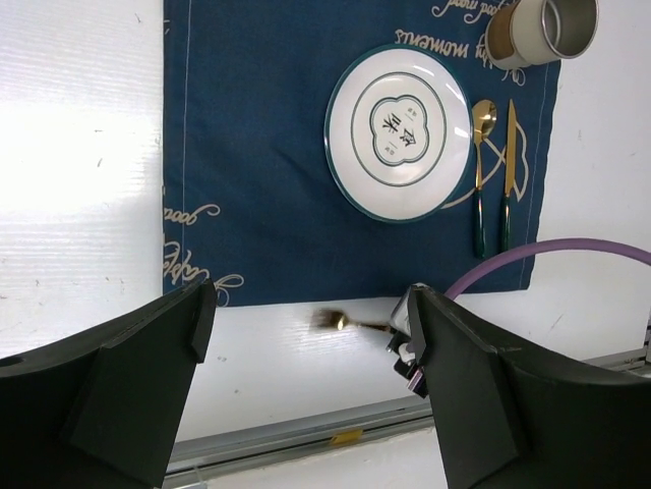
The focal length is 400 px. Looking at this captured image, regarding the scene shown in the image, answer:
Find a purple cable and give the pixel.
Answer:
(570, 245)

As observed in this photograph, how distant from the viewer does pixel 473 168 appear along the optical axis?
1.545 ft

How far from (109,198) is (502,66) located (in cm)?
43.9

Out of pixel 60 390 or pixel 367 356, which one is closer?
pixel 60 390

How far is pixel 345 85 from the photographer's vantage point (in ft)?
1.279

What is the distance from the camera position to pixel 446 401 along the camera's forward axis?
0.365ft

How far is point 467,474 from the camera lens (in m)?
0.095

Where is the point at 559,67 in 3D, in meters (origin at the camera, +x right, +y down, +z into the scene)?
(0.295, -0.227, 0.497)

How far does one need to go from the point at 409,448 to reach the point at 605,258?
0.409 m

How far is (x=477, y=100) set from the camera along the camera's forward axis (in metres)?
0.457

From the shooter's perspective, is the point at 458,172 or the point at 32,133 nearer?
the point at 32,133

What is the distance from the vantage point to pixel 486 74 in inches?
17.99

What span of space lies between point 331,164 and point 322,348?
0.652 ft

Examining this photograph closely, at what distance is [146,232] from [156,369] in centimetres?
27.3

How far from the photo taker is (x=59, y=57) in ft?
1.004

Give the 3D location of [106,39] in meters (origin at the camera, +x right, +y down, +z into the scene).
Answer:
(-0.175, -0.166, 0.315)

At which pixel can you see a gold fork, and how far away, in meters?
(342, 322), 0.445 meters

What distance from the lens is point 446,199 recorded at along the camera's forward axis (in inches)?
17.81
